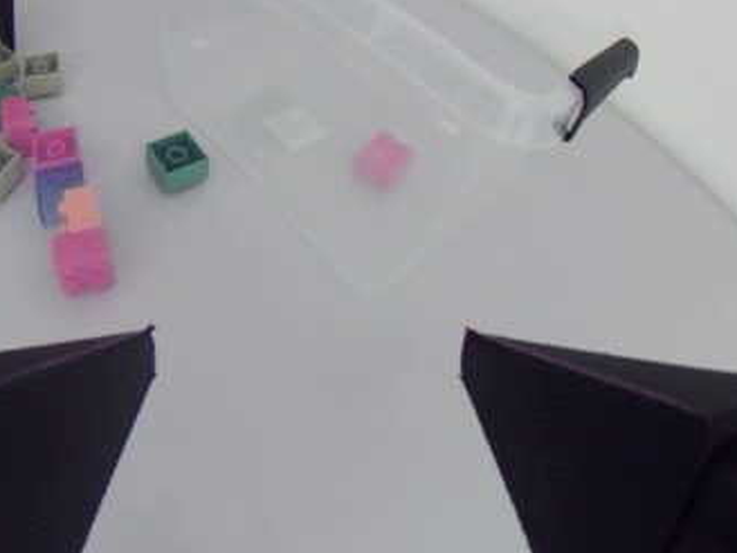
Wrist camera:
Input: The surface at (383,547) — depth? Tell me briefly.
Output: The surface at (383,547) is at a depth of 236 millimetres.
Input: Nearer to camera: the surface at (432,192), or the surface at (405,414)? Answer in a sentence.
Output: Between the surface at (432,192) and the surface at (405,414), the one more in the foreground is the surface at (432,192).
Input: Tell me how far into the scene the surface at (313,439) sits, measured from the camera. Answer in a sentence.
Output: The camera is separated from the surface at (313,439) by 257 millimetres.
